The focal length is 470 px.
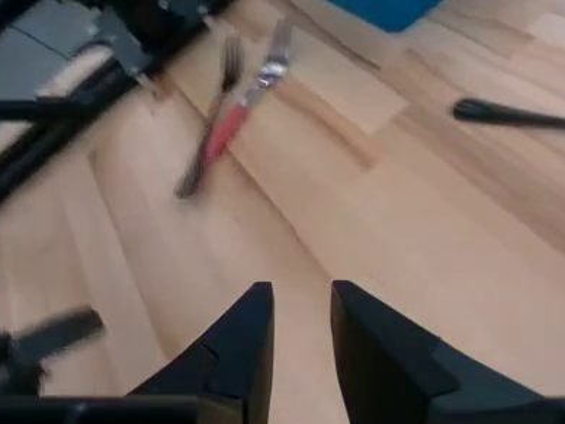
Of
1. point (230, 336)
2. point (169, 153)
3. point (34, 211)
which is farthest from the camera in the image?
point (34, 211)

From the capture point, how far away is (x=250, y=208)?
1.296 ft

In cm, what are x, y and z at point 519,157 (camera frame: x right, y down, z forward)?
(15.5, -3.6, 31.5)

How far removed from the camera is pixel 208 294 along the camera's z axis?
369 millimetres

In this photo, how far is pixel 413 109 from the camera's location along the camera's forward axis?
1.224ft

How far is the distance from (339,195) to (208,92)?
0.726ft

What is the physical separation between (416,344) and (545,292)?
0.763 ft

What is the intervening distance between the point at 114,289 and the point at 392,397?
0.385 metres

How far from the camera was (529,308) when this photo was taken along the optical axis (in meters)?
0.267

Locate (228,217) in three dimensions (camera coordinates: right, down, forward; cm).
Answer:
(-4.6, 0.4, 40.1)

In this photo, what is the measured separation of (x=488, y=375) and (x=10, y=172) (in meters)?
0.636

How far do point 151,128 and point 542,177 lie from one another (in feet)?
1.260

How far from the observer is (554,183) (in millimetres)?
297

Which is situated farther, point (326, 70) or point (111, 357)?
point (326, 70)

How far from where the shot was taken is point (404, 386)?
0.223ft

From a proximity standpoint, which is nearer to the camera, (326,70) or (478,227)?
(478,227)

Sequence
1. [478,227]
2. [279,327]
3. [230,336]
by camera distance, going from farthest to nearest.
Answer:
[279,327]
[478,227]
[230,336]

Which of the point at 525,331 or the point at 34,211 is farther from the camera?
the point at 34,211

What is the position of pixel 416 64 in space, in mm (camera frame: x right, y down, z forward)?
(110, -122, 395)

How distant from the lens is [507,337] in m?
0.264

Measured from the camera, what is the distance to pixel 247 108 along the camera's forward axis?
1.512ft

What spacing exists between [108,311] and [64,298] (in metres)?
0.065

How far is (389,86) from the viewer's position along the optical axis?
0.396 m
